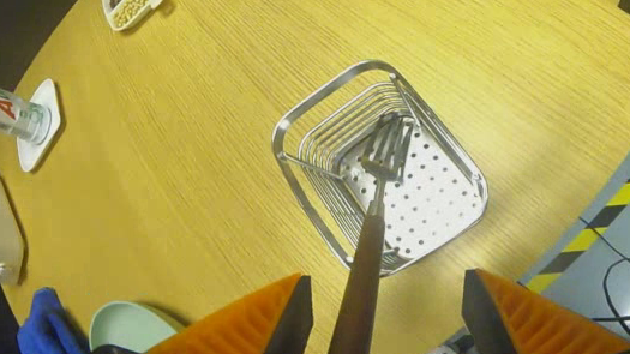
### Who is nearer to the camera, the pale green plate at (124, 324) or the spot at (505, 39)?
The spot at (505, 39)

### Who is nearer to the camera, the spot at (615, 199) or the spot at (229, 28)?
The spot at (229, 28)

### Who is nearer to the camera, the spot at (201, 177) or the spot at (137, 97)?
The spot at (201, 177)

